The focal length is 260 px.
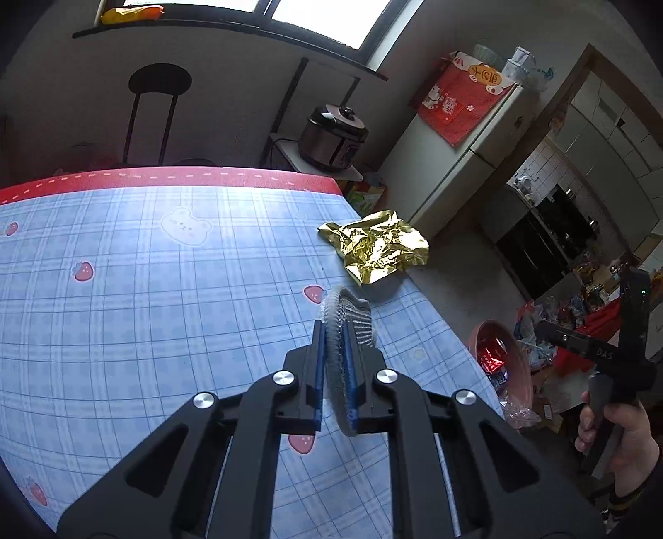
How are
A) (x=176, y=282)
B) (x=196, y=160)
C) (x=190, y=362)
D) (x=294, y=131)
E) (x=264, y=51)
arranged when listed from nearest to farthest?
(x=190, y=362) < (x=176, y=282) < (x=264, y=51) < (x=196, y=160) < (x=294, y=131)

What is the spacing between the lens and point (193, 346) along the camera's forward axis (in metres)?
0.19

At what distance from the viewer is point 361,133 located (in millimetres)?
985

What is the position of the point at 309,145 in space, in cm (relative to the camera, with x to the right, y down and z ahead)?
(-10.1, -53.0, 103.1)

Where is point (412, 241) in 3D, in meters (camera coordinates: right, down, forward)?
(0.112, -0.034, 0.348)

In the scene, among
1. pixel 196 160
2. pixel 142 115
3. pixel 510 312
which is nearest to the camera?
pixel 142 115

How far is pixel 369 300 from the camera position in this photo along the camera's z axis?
1.047ft

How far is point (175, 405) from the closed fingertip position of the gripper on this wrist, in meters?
0.15

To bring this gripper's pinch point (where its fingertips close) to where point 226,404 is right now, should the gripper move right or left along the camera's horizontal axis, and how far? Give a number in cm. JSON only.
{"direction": "left", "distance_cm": 3.1}

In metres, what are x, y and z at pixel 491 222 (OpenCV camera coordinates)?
(2.013, -0.554, 2.757)

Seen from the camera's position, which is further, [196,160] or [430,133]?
[430,133]

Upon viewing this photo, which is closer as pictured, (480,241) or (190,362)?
(190,362)

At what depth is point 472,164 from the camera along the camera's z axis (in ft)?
3.94

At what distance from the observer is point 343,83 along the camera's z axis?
1092 millimetres

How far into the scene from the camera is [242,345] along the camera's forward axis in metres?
0.22

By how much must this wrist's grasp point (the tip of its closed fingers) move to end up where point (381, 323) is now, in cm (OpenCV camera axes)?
(6.0, 3.5, 17.2)

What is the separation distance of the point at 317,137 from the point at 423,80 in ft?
3.08

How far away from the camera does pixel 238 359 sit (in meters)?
0.21

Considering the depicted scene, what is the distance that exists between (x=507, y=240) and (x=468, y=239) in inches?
26.36

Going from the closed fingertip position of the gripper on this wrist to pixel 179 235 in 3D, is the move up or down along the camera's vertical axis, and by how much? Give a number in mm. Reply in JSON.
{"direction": "up", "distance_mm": 70}

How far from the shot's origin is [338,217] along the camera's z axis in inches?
15.57

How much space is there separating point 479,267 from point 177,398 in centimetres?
268.4

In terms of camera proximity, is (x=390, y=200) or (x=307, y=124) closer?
(x=307, y=124)

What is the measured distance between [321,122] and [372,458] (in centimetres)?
107.9

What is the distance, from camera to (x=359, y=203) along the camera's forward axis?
57.93 inches

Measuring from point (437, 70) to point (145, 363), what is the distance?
176.2 cm

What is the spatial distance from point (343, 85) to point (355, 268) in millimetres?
1238
